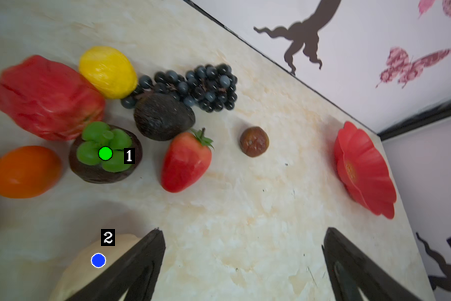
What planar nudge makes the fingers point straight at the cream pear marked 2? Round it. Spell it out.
Eleven centimetres left; five centimetres down
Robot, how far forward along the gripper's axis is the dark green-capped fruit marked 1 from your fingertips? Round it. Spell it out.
Seven centimetres
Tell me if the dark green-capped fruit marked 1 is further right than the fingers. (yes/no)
No
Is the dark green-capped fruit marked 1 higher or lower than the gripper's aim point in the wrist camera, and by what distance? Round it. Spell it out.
One centimetre up
